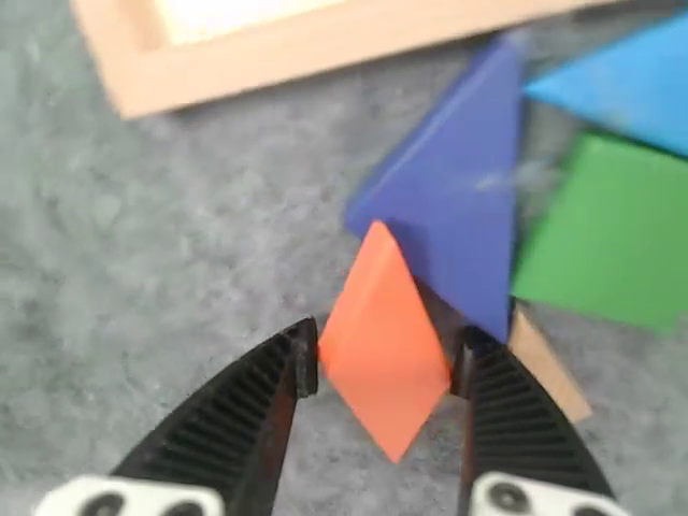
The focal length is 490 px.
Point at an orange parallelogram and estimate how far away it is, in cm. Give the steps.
Position in the image: (382, 343)
Edge pixels: (323, 368), (431, 322)
Size in the image = sqrt((431 - 323)**2 + (368 - 322)**2) = 117 px
True size ~ 2.6 cm
Distance from the camera = focal length * true size / size in the image = 490 * 2.6 / 117 = 10.9 cm
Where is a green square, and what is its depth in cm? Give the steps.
Position in the image: (608, 237)
Edge pixels: (594, 313), (635, 145)
Size in the image = sqrt((635 - 594)**2 + (313 - 145)**2) = 173 px
True size ~ 3.5 cm
Distance from the camera = focal length * true size / size in the image = 490 * 3.5 / 173 = 9.9 cm
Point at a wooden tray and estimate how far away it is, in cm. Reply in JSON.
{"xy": [290, 47], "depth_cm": 8.4}
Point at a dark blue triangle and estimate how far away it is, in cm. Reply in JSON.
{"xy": [457, 205], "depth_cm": 9.7}
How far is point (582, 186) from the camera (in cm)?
9.1
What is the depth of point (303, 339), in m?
0.109
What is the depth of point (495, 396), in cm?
9.5
